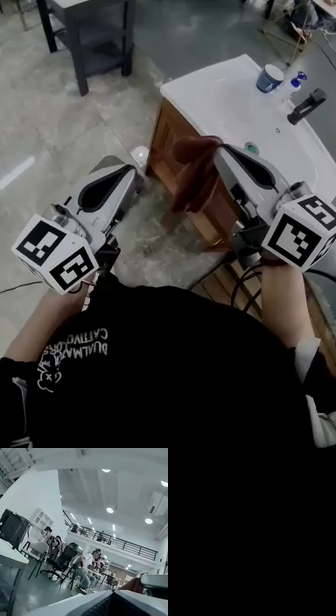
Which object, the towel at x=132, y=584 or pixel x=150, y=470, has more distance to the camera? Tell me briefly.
Pixel x=150, y=470 is further.

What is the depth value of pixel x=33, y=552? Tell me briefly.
Estimated at 3.31 m.

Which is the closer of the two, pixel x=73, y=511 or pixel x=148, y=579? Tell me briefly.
The closer one is pixel x=148, y=579.

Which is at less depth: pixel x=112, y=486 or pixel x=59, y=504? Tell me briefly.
Pixel x=59, y=504 sits closer.

